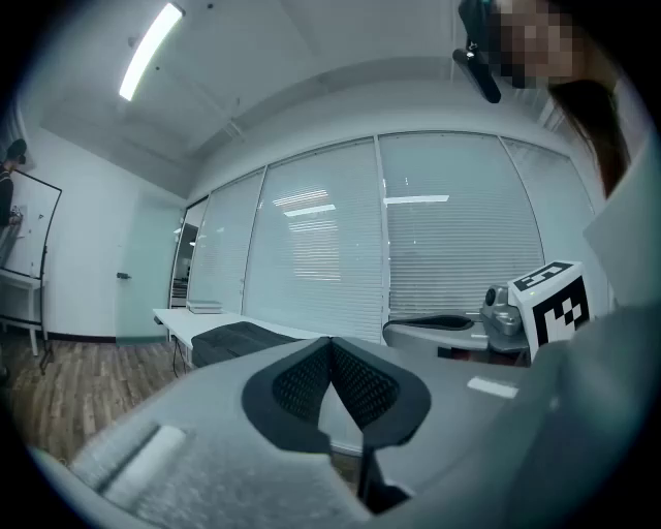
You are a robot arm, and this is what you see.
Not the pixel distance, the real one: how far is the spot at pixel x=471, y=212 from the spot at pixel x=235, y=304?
6.2 ft or so.
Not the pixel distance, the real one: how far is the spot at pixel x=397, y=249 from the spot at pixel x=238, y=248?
4.4 ft or so.
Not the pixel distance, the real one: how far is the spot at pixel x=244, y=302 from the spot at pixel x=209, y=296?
2.0 ft or so.
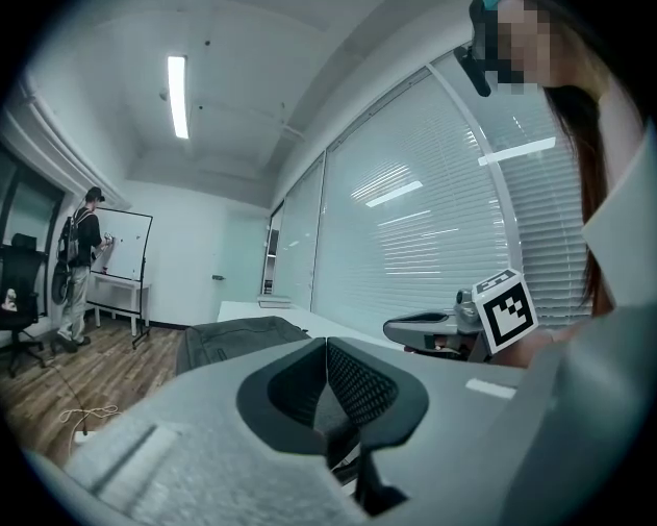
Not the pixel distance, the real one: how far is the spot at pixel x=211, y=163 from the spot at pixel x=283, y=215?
7.4 ft or so.
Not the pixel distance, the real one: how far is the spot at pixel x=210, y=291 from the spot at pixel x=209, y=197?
5.9 ft or so.
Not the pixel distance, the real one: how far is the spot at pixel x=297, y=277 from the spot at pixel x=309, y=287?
1.0 ft or so.
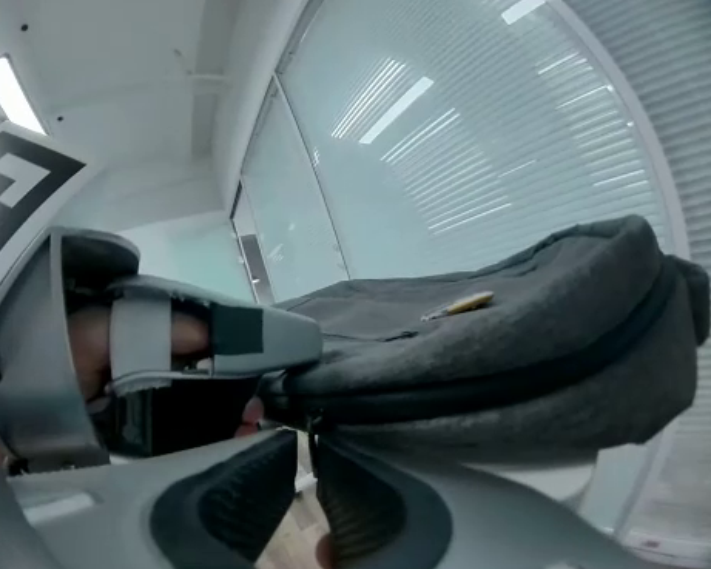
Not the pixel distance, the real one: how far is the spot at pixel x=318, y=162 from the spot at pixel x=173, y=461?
4.2 ft or so.
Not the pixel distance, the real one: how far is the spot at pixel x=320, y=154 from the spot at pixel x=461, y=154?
2.4 ft or so.
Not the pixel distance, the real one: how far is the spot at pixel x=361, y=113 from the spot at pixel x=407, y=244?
1.8 ft or so.
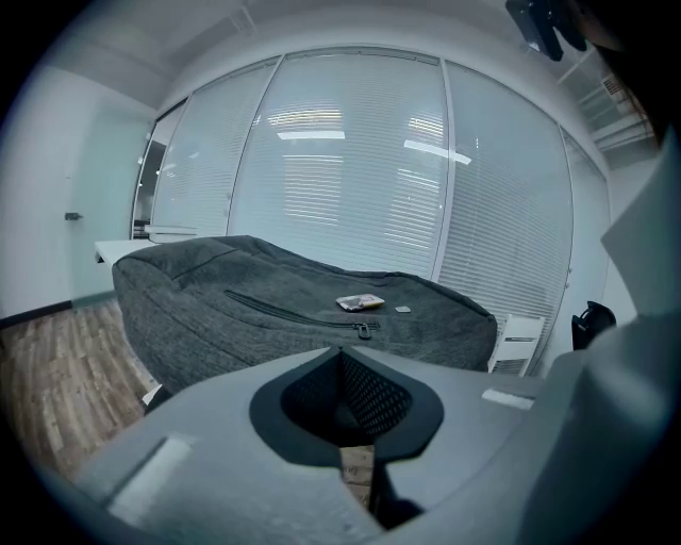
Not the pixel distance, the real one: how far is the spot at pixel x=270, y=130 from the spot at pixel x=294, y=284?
3.3 ft or so.
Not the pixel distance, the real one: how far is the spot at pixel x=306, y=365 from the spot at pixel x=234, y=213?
3.3 ft or so.
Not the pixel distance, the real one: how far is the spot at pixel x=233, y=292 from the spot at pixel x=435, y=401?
0.6 ft or so.
